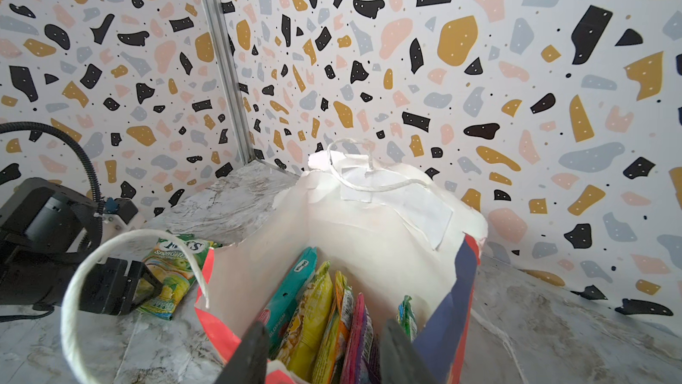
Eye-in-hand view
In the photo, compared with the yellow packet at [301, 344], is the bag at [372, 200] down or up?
Up.
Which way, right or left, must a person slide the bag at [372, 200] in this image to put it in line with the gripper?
Left.
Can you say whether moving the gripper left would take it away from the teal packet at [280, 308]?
Nope.
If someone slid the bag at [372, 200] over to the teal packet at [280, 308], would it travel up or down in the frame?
Down.
